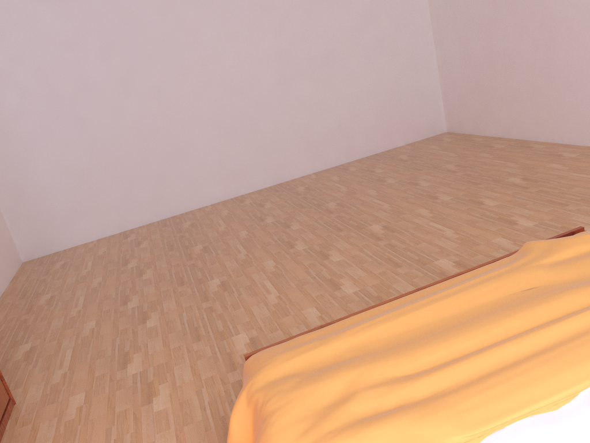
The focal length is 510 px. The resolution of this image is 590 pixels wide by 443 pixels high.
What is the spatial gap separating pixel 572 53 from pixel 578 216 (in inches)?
68.8

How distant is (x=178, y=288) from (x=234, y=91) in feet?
8.11

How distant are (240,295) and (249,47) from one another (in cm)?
295

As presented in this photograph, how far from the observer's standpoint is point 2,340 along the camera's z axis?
10.2 feet

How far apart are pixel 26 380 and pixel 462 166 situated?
3.53 m

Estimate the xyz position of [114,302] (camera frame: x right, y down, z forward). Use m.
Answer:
(-1.15, 0.52, 3.27)

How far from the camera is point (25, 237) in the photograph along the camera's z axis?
4.73 m

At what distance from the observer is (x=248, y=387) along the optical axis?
4.93 ft

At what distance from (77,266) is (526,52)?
4197 mm

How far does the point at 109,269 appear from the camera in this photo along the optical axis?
12.9 ft

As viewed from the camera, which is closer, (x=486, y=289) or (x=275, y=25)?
(x=486, y=289)

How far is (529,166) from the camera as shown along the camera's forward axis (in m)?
3.92

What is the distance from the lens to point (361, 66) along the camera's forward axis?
5.37m

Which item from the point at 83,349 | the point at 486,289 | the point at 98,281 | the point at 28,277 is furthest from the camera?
the point at 28,277

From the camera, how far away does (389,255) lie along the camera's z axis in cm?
296

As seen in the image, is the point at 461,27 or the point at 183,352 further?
the point at 461,27

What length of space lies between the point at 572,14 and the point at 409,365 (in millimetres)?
3579

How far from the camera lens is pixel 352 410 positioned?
4.14ft

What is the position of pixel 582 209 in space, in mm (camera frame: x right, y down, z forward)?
(1649, -68, 2933)

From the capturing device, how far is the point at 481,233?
9.65 ft

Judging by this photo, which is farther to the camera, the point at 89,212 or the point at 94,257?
the point at 89,212

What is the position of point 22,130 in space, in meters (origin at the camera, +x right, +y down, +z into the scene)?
(-2.41, -0.81, 4.53)

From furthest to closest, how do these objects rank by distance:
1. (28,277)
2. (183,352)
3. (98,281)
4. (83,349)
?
(28,277)
(98,281)
(83,349)
(183,352)
